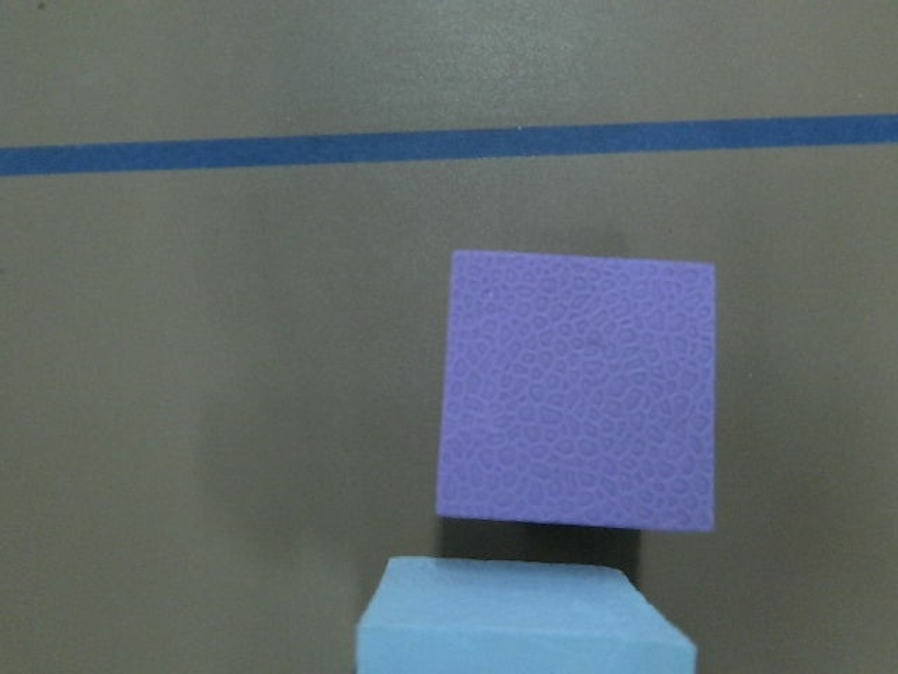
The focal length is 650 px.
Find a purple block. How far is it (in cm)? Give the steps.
Position in the image: (578, 396)
Endpoints: (446, 383), (713, 398)
Size in the image = √((713 − 446)² + (398 − 383)²) = 267 px
Real size ≈ 6.0 cm
Distance from the camera = focal length × real size / size in the image = 650 × 6.0 / 267 = 14.6 cm
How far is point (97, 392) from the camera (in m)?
0.21
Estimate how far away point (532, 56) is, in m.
0.22
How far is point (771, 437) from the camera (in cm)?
20.2
